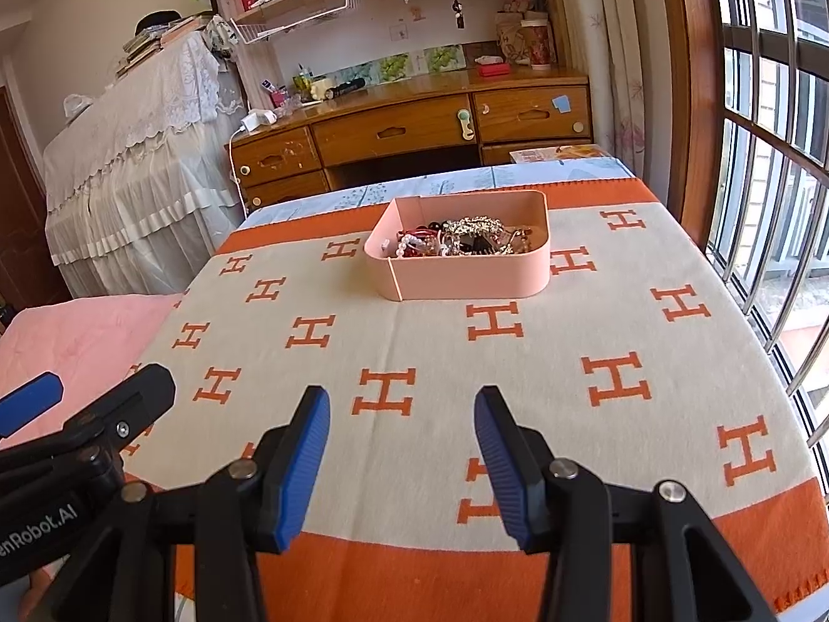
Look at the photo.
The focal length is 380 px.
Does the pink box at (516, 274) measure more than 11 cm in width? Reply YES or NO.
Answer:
YES
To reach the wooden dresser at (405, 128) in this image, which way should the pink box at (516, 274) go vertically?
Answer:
up
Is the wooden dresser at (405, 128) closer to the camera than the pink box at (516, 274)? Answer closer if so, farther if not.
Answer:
farther
